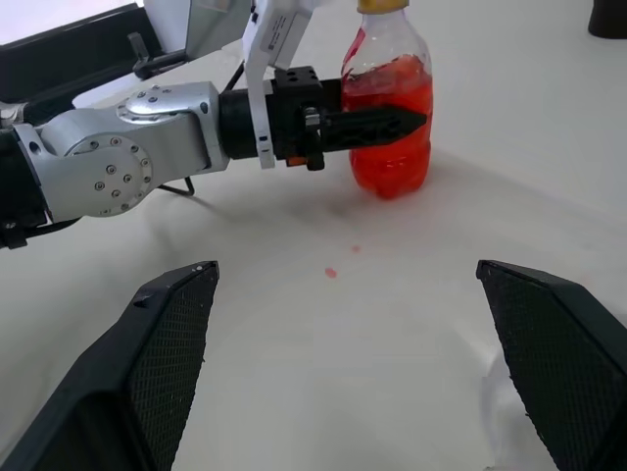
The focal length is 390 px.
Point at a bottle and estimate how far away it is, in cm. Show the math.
Location: (386, 68)
Endpoints: (342, 99), (432, 99)
Size in pixels = 432 − 342 = 90 px
True size ≈ 6.3 cm
Depth = focal length × true size / size in pixels = 390 × 6.3 / 90 = 27.3 cm
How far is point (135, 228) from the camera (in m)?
0.362
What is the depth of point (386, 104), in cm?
26.1
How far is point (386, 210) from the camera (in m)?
0.315
